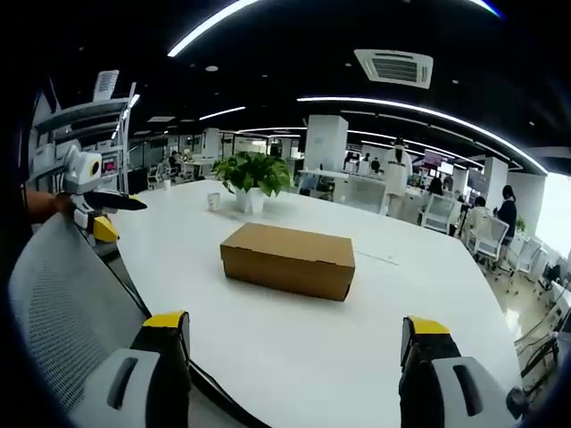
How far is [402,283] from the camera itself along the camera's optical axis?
0.455 meters

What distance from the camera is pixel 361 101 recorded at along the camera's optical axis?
3.219 meters

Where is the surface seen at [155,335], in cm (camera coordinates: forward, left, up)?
(6.4, 6.9, -5.2)

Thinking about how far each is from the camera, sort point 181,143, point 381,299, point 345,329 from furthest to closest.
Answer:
point 181,143 → point 381,299 → point 345,329

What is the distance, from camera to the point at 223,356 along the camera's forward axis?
9.37 inches

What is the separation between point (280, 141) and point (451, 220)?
5.211 meters

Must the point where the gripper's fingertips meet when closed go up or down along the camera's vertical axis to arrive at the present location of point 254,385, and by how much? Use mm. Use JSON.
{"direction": "down", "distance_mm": 168}

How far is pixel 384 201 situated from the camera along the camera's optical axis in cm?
187.2

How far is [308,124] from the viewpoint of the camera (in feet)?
16.776

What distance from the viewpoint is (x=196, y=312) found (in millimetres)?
313

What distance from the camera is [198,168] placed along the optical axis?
5.428 metres

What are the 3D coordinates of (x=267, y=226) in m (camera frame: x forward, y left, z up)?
(0.524, 0.076, 0.012)

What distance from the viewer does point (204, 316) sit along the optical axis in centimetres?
31.0

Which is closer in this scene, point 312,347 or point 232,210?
point 312,347

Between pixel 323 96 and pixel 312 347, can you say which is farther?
pixel 323 96

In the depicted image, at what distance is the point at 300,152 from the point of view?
18.296 ft

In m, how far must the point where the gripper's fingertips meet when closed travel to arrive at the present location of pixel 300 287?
0.282

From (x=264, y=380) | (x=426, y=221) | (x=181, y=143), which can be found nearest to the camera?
(x=264, y=380)

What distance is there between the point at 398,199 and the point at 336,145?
3.224 m

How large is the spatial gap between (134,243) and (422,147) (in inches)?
279.27

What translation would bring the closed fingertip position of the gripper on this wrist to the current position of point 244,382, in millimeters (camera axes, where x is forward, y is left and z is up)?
(74, 85, -166)

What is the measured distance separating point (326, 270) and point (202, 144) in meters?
7.010

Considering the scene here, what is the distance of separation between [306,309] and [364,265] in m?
0.265

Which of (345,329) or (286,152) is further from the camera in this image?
(286,152)

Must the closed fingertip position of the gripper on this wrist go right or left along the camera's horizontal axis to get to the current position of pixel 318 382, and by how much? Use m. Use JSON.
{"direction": "right", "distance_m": 0.025}

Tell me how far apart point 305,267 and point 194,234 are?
0.467 metres

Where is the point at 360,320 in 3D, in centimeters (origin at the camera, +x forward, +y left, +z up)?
(33.8, -13.6, -18.5)
